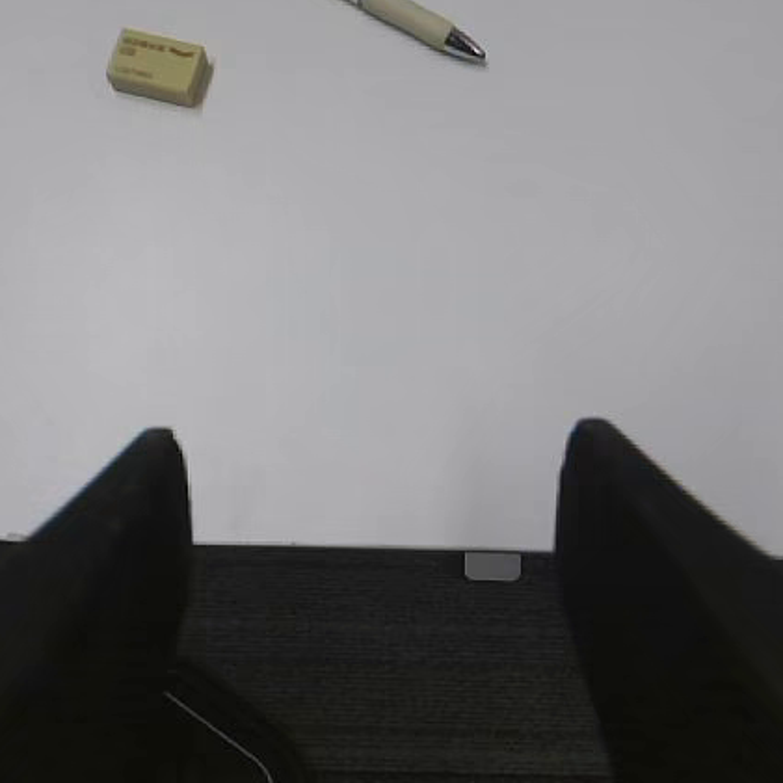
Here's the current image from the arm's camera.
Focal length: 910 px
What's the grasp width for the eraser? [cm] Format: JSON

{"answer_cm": 2.3}

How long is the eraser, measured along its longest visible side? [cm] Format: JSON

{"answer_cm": 3.5}

